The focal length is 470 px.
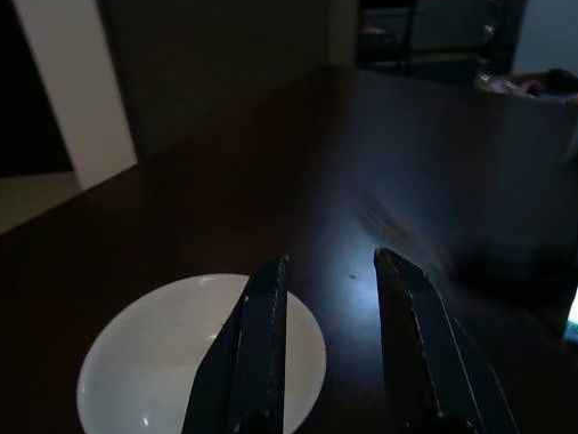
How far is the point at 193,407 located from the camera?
2.81 inches

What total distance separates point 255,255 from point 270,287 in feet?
1.144

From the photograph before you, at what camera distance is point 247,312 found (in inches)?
3.38

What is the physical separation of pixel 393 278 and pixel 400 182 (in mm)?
463

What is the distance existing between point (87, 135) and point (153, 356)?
739 millimetres

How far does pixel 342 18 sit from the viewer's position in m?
1.001

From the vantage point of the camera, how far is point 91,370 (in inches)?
11.49

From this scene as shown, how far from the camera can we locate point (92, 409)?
0.890 ft

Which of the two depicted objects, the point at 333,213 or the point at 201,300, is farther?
the point at 333,213

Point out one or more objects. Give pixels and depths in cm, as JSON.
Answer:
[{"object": "bowl", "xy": [167, 374], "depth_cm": 32.0}]

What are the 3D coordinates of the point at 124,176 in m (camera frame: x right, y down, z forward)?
(-0.210, -0.052, 0.589)

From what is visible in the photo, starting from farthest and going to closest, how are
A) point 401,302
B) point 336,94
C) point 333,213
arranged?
point 336,94
point 333,213
point 401,302

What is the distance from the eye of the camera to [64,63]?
2.854 feet

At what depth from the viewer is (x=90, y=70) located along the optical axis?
882 millimetres

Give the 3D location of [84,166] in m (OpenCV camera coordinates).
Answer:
(-0.425, -0.106, 0.960)

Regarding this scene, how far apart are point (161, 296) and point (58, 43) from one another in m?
0.722

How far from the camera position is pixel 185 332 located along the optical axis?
33.8cm
